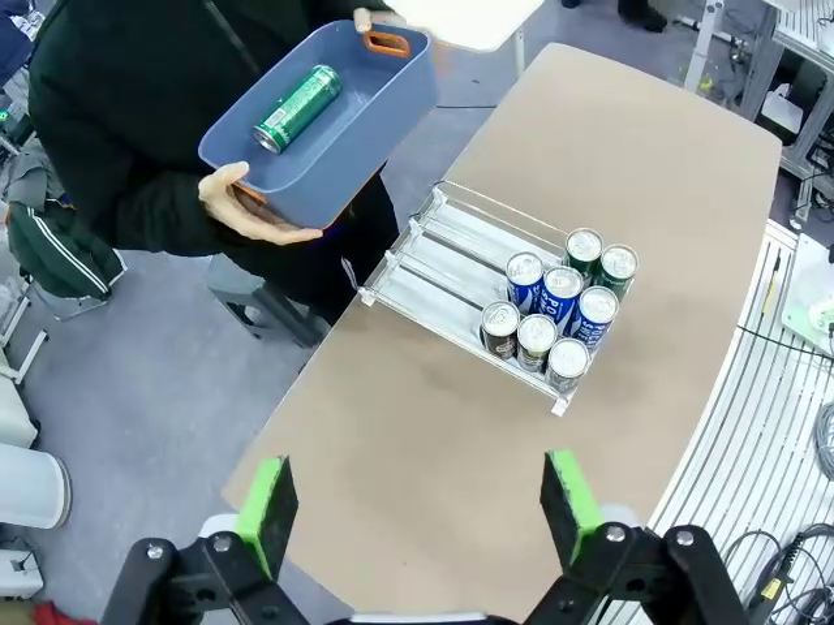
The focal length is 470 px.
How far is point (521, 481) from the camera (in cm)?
64.4
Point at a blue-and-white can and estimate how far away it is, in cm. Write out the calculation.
Location: (525, 267)
Opposite edges: (507, 283), (540, 283)
Size in the image = 540 − 507 = 33 px
Actual size ≈ 4.3 cm
Depth = focal length × actual size ÷ size in the image = 470 × 4.3 ÷ 33 = 61.2 cm
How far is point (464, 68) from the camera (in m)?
2.197
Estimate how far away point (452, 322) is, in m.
0.745
